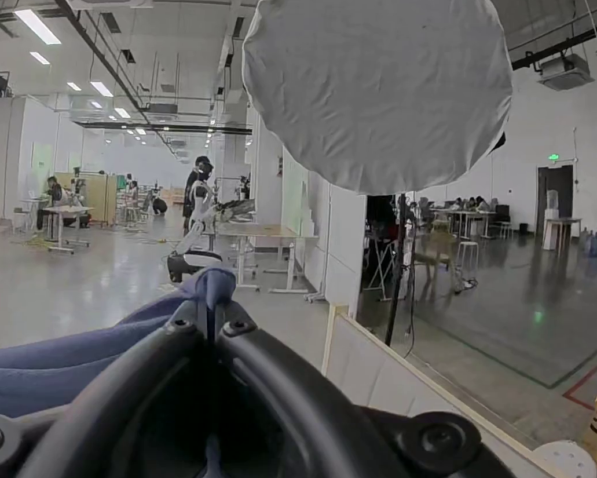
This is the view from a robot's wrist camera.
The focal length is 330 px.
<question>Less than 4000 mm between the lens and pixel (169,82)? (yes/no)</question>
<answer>no</answer>
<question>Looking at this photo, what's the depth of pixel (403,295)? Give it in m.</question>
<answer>About 4.241 m from the camera.</answer>
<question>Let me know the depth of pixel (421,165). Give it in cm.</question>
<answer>Maybe 101.9 cm.</answer>
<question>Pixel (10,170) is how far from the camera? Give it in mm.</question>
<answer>The camera is 4872 mm from pixel (10,170).</answer>
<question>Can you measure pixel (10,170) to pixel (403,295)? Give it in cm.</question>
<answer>They're about 754.9 cm apart.</answer>
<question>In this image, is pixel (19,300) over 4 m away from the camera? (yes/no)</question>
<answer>no</answer>
